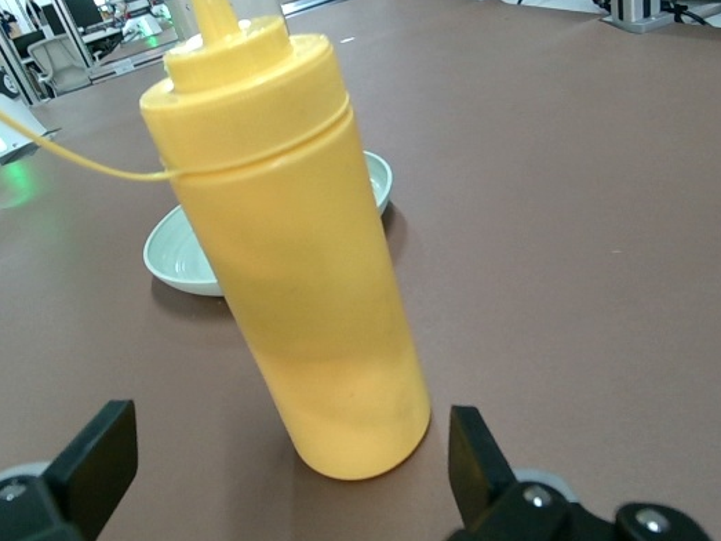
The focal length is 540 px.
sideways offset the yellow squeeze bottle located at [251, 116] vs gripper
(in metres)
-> Left 0.011 meters
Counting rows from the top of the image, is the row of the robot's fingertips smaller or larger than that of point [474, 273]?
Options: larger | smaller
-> larger
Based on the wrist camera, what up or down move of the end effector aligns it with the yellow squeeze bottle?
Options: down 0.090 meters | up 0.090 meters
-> up 0.090 meters
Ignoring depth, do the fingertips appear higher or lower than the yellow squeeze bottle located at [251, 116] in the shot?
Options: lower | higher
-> lower
